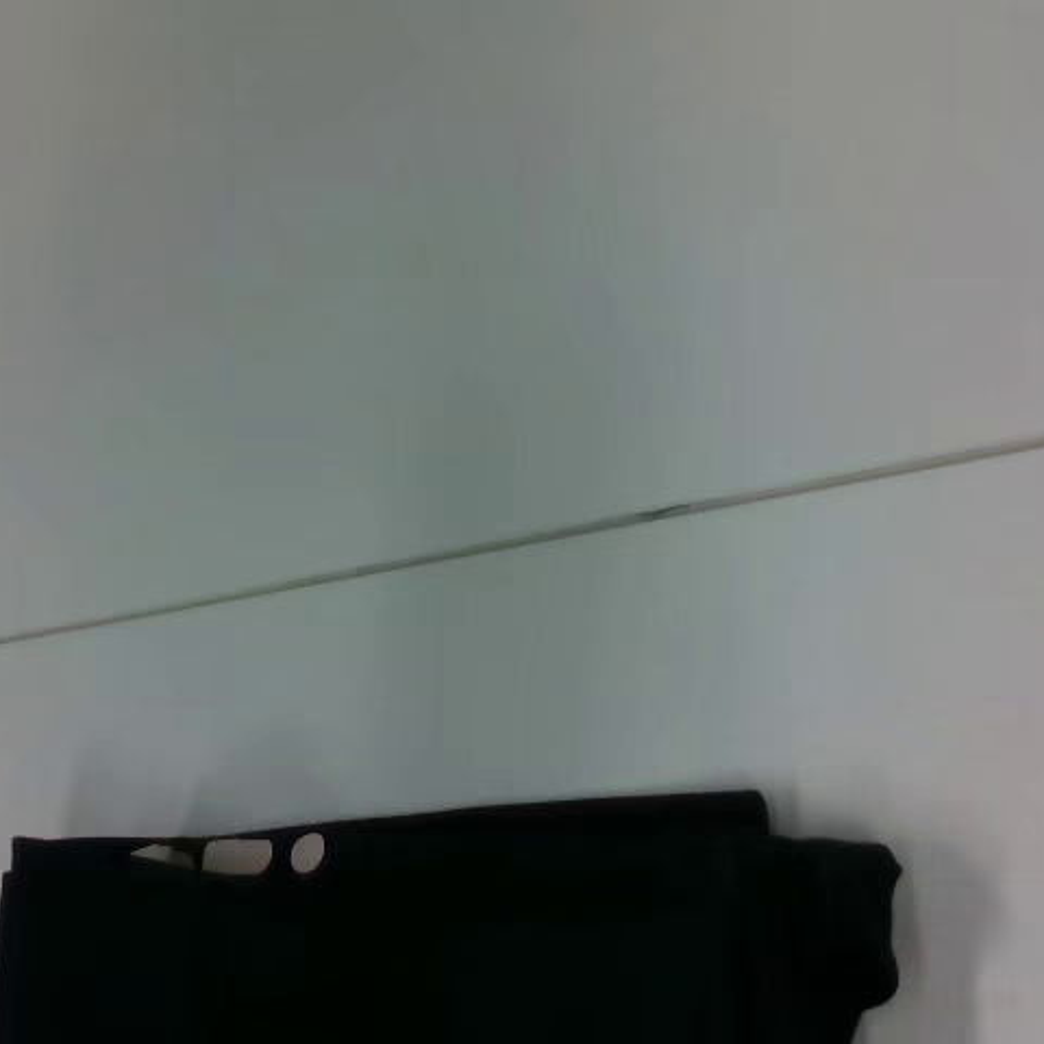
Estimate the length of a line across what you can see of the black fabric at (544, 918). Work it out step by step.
Physical size: about 25.1 cm
Endpoints: (1, 918), (888, 918)
Size in pixels = 888 - 1 = 887 px
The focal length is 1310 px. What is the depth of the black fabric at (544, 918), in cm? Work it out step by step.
Depth = focal length * physical size / size in pixels = 1310 * 25.1 / 887 = 37.1 cm
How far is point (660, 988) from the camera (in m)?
0.342
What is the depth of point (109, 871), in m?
0.403
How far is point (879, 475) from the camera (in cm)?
37.9
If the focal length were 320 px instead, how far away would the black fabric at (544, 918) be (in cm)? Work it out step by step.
Depth = focal length * physical size / size in pixels = 320 * 25.1 / 887 = 9.1 cm
